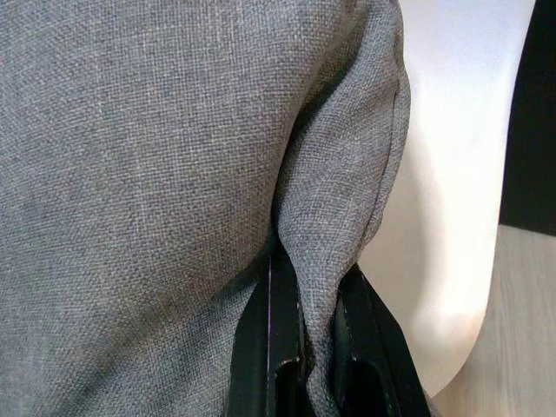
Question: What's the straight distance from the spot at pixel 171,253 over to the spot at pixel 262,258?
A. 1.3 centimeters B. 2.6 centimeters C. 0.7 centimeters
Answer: B.

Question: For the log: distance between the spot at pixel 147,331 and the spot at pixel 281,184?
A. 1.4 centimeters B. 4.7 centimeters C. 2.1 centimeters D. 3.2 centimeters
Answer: B.

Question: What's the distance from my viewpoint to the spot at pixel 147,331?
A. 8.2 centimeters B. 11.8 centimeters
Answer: A.

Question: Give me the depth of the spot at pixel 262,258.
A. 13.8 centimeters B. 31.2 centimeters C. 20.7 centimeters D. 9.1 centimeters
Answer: D.

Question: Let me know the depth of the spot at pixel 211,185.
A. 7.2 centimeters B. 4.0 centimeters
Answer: A.

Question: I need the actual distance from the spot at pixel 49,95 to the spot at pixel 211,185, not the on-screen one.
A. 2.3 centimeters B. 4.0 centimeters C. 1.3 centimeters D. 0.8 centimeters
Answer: B.

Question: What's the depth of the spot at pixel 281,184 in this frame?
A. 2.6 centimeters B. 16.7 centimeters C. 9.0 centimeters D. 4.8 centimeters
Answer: C.

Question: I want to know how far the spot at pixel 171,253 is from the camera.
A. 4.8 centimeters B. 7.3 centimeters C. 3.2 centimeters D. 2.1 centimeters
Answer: B.

